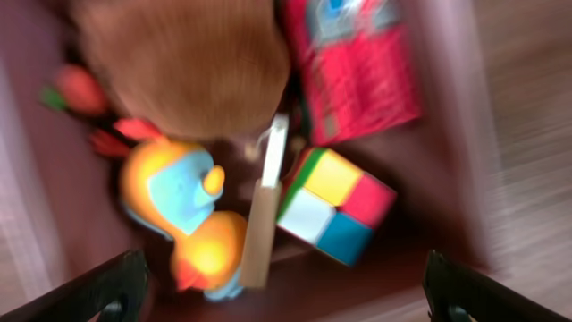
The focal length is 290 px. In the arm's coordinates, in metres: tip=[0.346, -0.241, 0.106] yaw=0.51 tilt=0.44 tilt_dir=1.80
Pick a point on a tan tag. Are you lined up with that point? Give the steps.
Tan tag: at (262, 224)
Spot straight below the gripper: (268, 220)
Offset right in the picture ≈ -0.004 m
Offset up in the picture ≈ -0.003 m
Picture right, in the arm's axes = (cos(yaw), sin(yaw)) = (cos(0.51), sin(0.51)) = (0.873, 0.488)
Picture up, in the arm's axes = (-sin(yaw), cos(yaw)) = (-0.488, 0.873)
Move = offset right · picture right + offset up · picture up = -0.004 · (0.873, 0.488) + (-0.003) · (-0.488, 0.873) = (-0.002, -0.005) m
Target = tip + move = (0.346, -0.241) + (-0.002, -0.005) = (0.344, -0.246) m
Distance to move = √((-0.002)² + (-0.005)²) = 0.005 m
Lined up (within 0.02 m)? 0.005 < 0.02, so yes
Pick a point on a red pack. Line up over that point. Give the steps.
Red pack: at (357, 66)
Spot straight below the gripper: (268, 220)
Offset right in the picture ≈ 0.040 m
Offset up in the picture ≈ 0.077 m
Picture right, in the arm's axes = (cos(yaw), sin(yaw)) = (cos(0.51), sin(0.51)) = (0.873, 0.488)
Picture up, in the arm's axes = (-sin(yaw), cos(yaw)) = (-0.488, 0.873)
Move = offset right · picture right + offset up · picture up = 0.040 · (0.873, 0.488) + 0.077 · (-0.488, 0.873) = (-0.003, 0.087) m
Target = tip + move = (0.346, -0.241) + (-0.003, 0.087) = (0.343, -0.154) m
Distance to move = √((-0.003)² + 0.087²) = 0.087 m
Lined up to begin with (within 0.02 m)? 0.087 ≥ 0.02, so no
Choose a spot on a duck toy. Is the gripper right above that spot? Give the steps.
Duck toy: at (174, 201)
Spot straight below the gripper: (268, 220)
Offset right in the picture ≈ -0.049 m
Offset up in the picture ≈ 0.010 m
Picture right, in the arm's axes = (cos(yaw), sin(yaw)) = (cos(0.51), sin(0.51)) = (0.873, 0.488)
Picture up, in the arm's axes = (-sin(yaw), cos(yaw)) = (-0.488, 0.873)
Move = offset right · picture right + offset up · picture up = -0.049 · (0.873, 0.488) + 0.010 · (-0.488, 0.873) = (-0.048, -0.015) m
Target = tip + move = (0.346, -0.241) + (-0.048, -0.015) = (0.298, -0.256) m
Distance to move = √((-0.048)² + (-0.015)²) = 0.050 m
Lined up (within 0.02 m)? 0.050 ≥ 0.02, so no
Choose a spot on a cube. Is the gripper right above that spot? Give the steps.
Cube: at (335, 205)
Spot straight below the gripper: (268, 220)
Offset right in the picture ≈ 0.037 m
Offset up in the picture ≈ 0.008 m
Picture right, in the arm's axes = (cos(yaw), sin(yaw)) = (cos(0.51), sin(0.51)) = (0.873, 0.488)
Picture up, in the arm's axes = (-sin(yaw), cos(yaw)) = (-0.488, 0.873)
Move = offset right · picture right + offset up · picture up = 0.037 · (0.873, 0.488) + 0.008 · (-0.488, 0.873) = (0.028, 0.025) m
Target = tip + move = (0.346, -0.241) + (0.028, 0.025) = (0.374, -0.216) m
Distance to move = √(0.028² + 0.025²) = 0.038 m
Lined up (within 0.02 m)? 0.038 ≥ 0.02, so no
